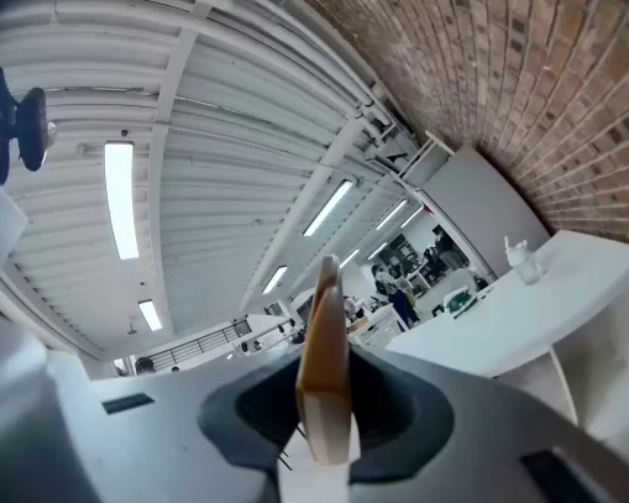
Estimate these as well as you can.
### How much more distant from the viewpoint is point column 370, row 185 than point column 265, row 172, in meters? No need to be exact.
~1.6 m

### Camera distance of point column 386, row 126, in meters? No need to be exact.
~2.0 m

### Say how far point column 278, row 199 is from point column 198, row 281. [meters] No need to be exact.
~2.1 m

